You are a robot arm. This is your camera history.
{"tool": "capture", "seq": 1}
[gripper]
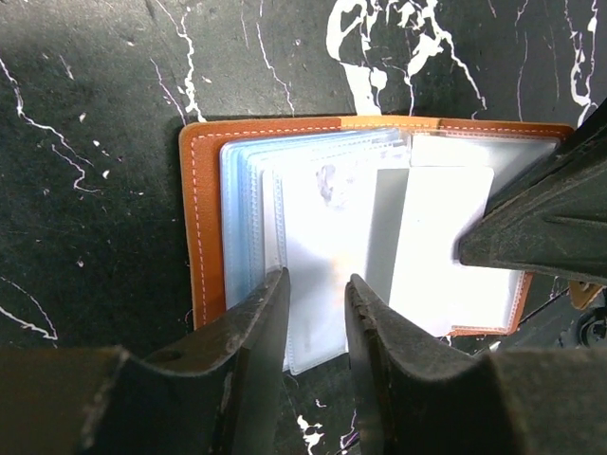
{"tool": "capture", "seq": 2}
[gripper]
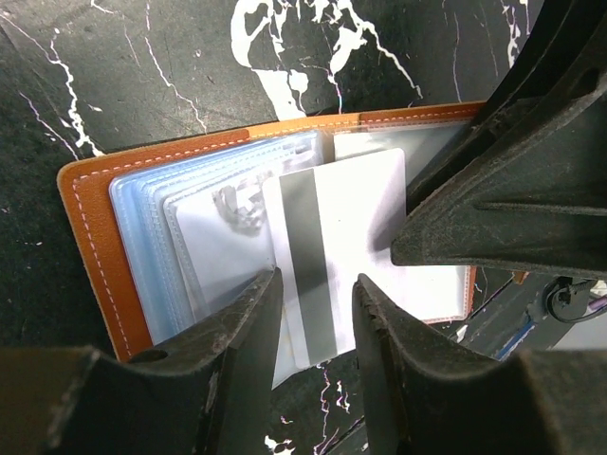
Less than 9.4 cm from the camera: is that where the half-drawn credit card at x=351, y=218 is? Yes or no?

no

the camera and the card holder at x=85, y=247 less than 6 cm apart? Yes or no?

no

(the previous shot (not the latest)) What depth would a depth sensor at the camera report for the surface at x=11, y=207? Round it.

12 cm

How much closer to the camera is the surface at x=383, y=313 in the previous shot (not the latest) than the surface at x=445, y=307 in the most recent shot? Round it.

9 cm

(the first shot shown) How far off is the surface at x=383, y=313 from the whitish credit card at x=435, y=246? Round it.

8 cm

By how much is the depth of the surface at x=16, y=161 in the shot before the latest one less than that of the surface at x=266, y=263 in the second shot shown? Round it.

4 cm

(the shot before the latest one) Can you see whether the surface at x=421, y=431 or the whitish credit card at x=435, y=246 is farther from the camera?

the whitish credit card at x=435, y=246

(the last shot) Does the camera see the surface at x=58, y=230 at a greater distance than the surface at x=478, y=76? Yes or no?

no

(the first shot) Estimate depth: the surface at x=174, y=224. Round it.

14 cm

